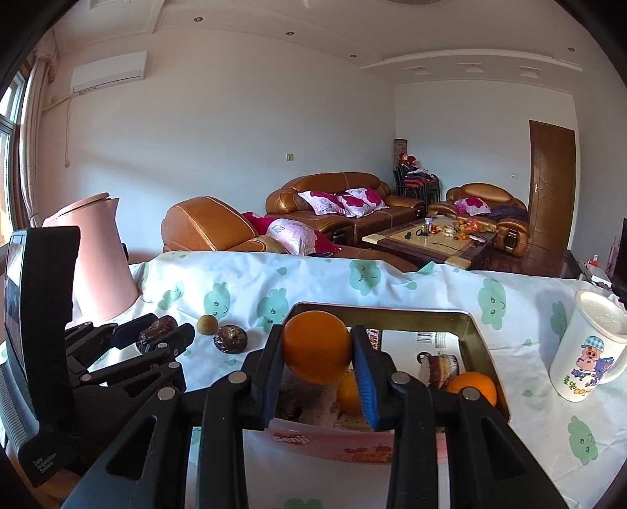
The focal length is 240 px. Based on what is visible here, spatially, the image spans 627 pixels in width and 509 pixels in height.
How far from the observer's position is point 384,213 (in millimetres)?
2823

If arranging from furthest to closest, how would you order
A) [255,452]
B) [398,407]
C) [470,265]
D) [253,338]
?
[470,265], [253,338], [255,452], [398,407]

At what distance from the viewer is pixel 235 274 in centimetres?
34.4

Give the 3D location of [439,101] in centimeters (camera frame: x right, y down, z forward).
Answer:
(223.8, -305.1, 314.7)

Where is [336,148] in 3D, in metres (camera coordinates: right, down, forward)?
(0.282, -1.740, 3.159)

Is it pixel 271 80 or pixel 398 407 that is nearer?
pixel 398 407

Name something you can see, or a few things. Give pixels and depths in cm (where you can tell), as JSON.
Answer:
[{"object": "pink box", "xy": [333, 444], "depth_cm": 12.9}, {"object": "white cartoon mug", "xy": [588, 352]}, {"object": "orange", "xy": [316, 347], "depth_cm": 10.0}]

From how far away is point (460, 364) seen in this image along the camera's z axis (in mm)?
211

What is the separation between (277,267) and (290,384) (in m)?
0.189

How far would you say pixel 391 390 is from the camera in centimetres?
6.9

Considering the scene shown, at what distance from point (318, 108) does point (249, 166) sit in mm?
1348

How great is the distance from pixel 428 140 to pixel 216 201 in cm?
402.1

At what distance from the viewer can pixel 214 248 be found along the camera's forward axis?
1.089m

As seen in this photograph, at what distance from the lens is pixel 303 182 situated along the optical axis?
2713 mm

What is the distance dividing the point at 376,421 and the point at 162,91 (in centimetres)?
276.3

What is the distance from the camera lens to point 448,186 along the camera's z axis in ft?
11.963

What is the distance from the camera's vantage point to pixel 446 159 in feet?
11.482

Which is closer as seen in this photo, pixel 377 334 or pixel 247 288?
pixel 377 334
